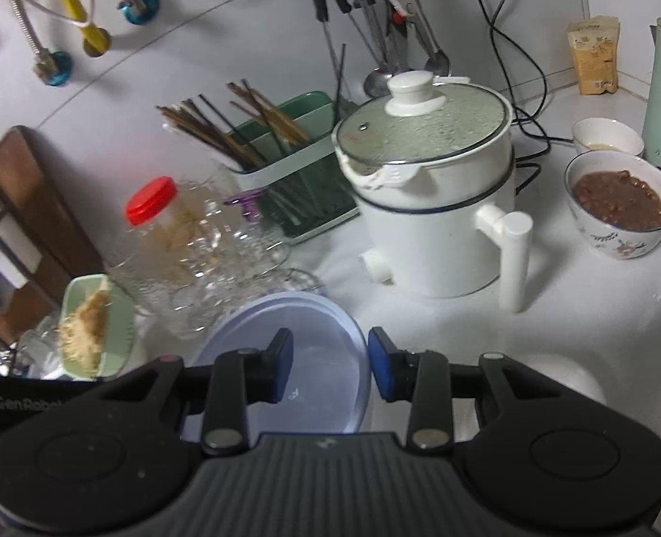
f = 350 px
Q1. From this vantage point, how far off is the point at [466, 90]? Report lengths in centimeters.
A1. It's about 29.8 cm away.

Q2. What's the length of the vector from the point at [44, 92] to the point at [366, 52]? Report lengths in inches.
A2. About 20.0 in apart.

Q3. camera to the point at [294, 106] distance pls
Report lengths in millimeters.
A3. 492 mm.

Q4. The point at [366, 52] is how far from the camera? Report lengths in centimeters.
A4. 45.0 cm from the camera.

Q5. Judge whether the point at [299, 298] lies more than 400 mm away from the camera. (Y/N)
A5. N

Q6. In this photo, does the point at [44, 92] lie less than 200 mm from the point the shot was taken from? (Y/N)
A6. N

